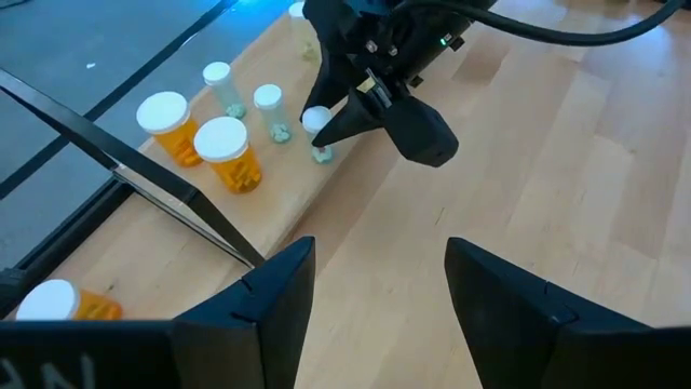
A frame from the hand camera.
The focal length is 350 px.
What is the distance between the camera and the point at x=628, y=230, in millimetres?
Depth: 363 mm.
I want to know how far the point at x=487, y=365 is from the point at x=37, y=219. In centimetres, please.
~187 cm
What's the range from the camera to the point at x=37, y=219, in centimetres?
Maybe 141 cm.
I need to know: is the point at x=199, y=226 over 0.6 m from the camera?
No.
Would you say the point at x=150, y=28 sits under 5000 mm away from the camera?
Yes.
